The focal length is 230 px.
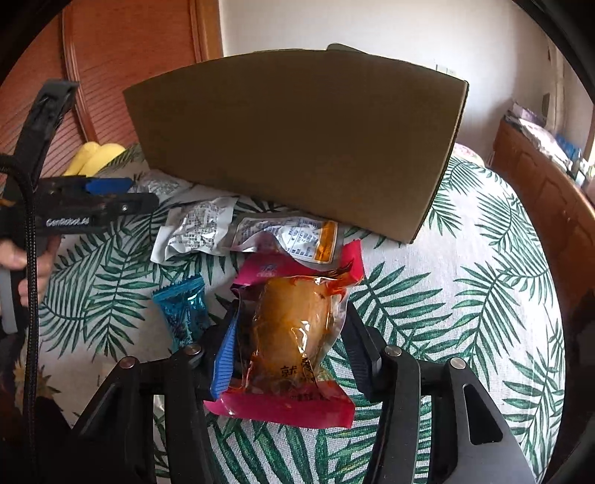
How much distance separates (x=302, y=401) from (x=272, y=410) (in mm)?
13

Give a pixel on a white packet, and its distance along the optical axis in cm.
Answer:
(197,231), 14.7 cm

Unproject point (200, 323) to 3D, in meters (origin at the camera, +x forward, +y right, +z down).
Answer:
(0.115, -0.050, 0.043)

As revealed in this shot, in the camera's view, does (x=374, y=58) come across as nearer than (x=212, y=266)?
Yes

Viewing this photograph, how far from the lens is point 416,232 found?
14.5 centimetres

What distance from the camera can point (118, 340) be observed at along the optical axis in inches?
4.39

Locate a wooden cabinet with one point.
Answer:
[539, 194]

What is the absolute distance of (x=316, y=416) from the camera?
2.85 inches

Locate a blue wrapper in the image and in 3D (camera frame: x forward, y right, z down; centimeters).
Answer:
(182, 309), at (11.4, -6.1, 3.5)

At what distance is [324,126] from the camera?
0.392 ft

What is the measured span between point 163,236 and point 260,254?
0.08 meters

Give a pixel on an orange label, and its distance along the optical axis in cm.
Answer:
[290, 235], 14.4 cm

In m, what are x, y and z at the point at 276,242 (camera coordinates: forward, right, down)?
(0.138, -0.009, -0.002)

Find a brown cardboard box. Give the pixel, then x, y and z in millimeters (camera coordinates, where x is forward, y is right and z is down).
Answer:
(298, 142), at (136, 4, -67)

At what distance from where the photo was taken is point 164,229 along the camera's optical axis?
0.15 metres

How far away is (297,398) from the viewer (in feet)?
0.25

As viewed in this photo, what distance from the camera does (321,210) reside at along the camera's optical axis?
0.568 feet

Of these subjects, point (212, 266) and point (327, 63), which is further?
point (212, 266)

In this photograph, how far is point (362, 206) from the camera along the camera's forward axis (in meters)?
0.15

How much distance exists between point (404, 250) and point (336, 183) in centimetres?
7.0

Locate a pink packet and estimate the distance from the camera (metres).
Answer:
(268,270), 0.134 metres

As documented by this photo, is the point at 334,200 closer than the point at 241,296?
No
